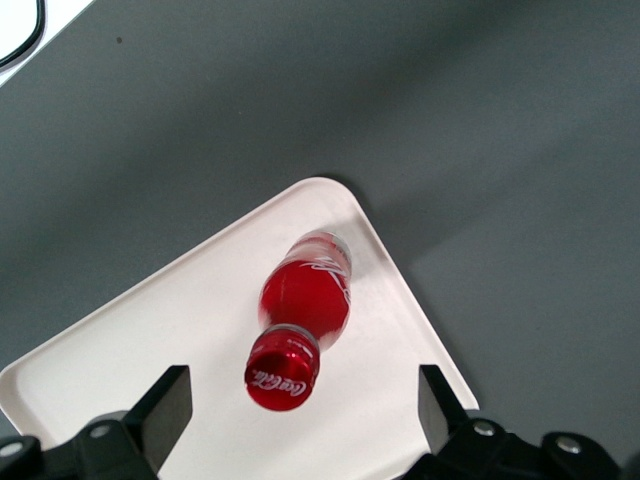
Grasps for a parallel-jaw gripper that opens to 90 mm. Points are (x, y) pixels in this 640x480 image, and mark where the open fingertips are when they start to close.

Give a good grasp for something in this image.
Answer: [[235, 328], [343, 360]]

